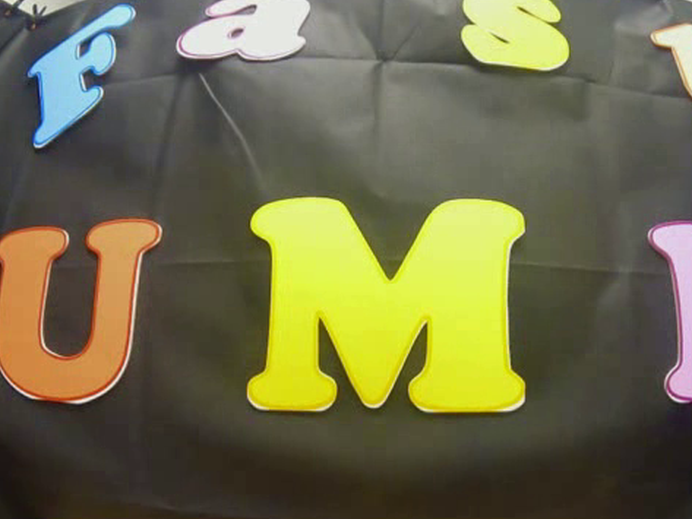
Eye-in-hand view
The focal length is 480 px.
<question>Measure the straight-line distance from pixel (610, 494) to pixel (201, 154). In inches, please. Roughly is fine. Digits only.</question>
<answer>35</answer>
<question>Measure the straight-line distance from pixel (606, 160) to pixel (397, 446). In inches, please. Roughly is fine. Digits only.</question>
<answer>24</answer>
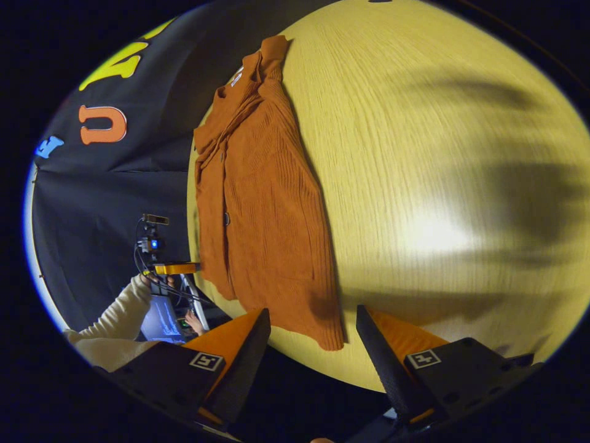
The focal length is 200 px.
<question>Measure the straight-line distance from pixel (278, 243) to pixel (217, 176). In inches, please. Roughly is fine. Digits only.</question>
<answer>10</answer>
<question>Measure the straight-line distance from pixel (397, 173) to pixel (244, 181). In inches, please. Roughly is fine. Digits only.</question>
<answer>8</answer>
